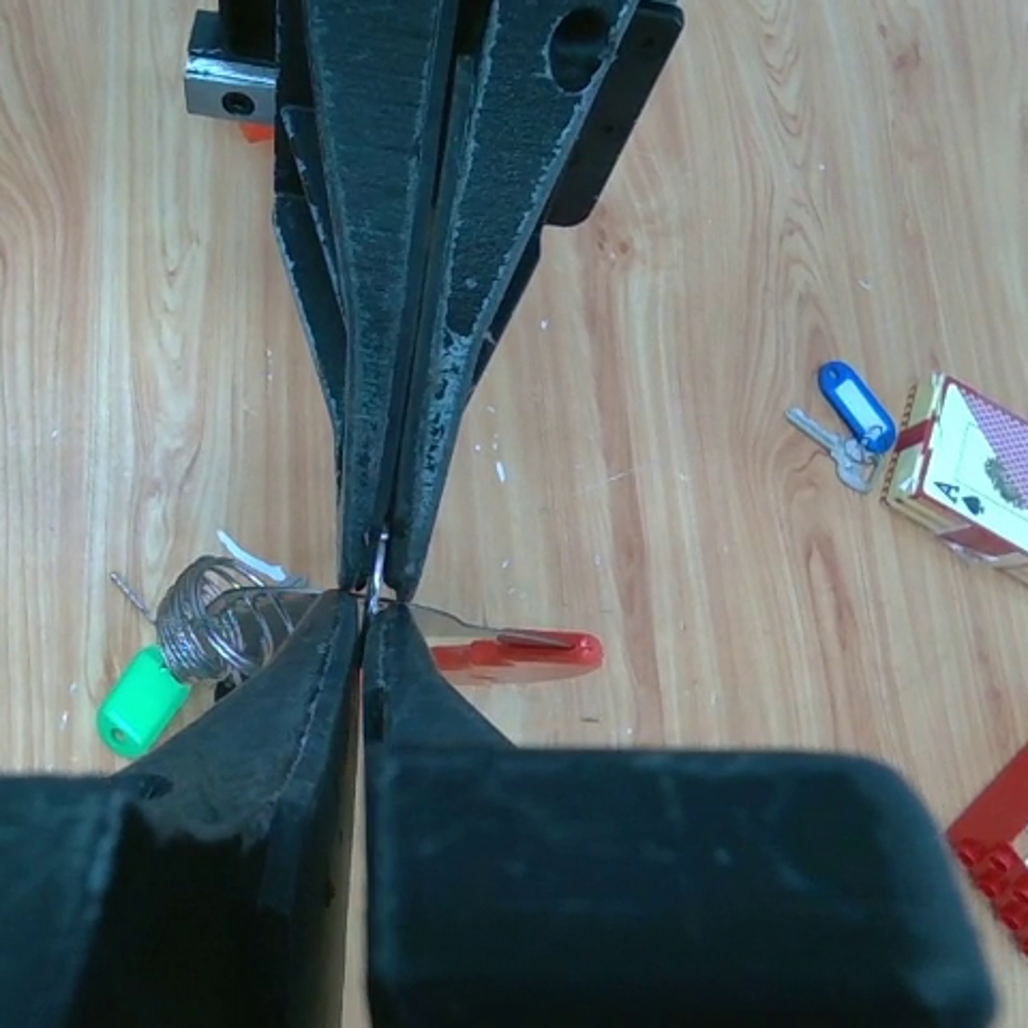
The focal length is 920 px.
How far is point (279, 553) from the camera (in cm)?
34.8
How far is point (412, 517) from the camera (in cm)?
13.3
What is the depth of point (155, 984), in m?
0.042
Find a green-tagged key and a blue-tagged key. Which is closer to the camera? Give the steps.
Green-tagged key: at (148, 694), depth ≈ 31.0 cm
Blue-tagged key: at (862, 412), depth ≈ 42.3 cm
Compare the depths: 31.0 < 42.3
Answer: green-tagged key
